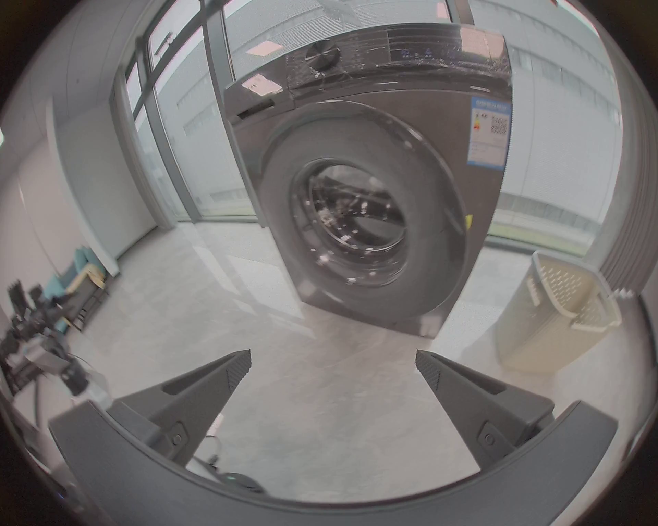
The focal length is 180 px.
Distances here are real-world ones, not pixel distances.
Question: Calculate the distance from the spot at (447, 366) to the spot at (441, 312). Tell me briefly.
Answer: Just about 48.1 cm.

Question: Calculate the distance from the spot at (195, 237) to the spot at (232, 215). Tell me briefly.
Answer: Just about 51.3 cm.

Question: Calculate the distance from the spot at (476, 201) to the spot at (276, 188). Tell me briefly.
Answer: Just about 44.5 cm.

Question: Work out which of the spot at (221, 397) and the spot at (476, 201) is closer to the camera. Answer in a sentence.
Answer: The spot at (221, 397) is nearer the lens.

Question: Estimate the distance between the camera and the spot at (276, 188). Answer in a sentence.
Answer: The camera is 43.4 cm from the spot at (276, 188).

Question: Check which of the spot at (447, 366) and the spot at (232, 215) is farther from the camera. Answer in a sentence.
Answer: The spot at (232, 215) is deeper.

